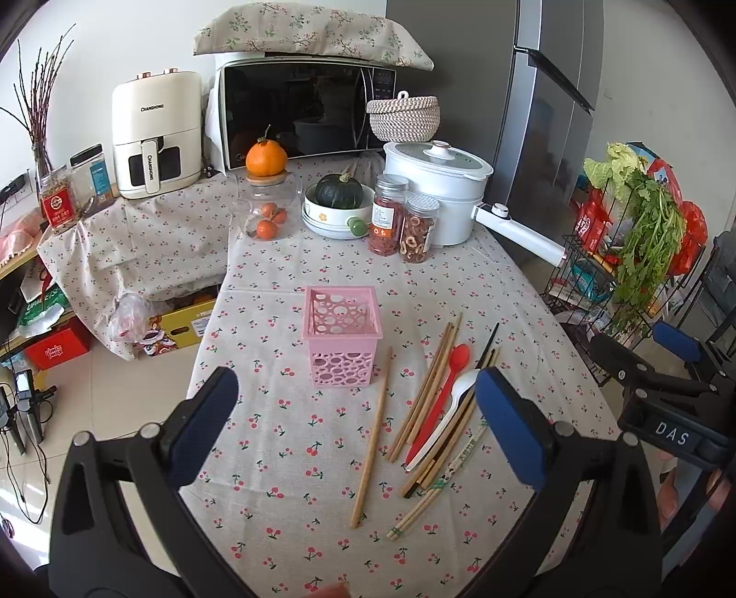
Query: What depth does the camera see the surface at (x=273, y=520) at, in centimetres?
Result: 19.6 centimetres.
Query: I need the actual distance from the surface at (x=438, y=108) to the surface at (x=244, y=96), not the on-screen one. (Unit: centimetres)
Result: 42.4 centimetres.
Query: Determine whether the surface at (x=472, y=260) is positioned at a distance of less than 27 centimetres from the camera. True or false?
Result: False.
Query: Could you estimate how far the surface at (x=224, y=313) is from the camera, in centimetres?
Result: 39.7 centimetres.
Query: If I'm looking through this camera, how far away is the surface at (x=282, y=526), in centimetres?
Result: 19.3 centimetres.
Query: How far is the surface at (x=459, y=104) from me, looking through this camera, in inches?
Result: 25.8 inches.
